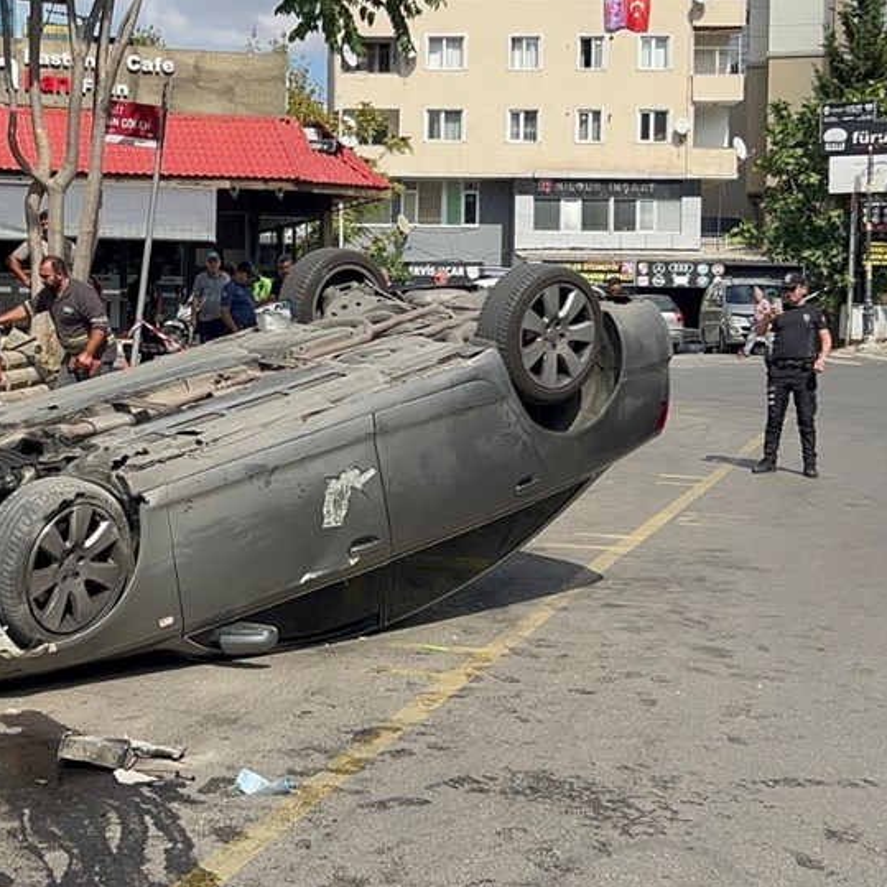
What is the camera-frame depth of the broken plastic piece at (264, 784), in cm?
557.8
